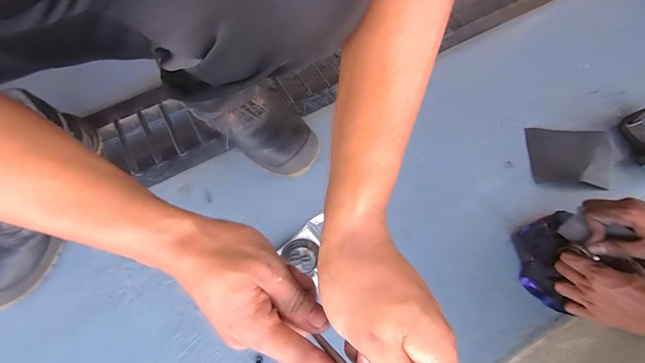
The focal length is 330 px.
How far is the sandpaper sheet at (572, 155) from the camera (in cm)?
57.7
